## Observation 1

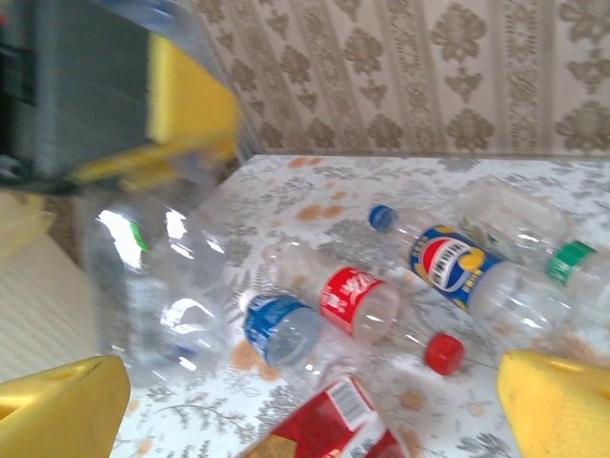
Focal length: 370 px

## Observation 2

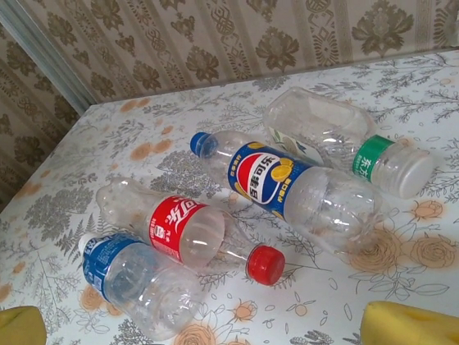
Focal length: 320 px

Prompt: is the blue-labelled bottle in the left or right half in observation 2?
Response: left

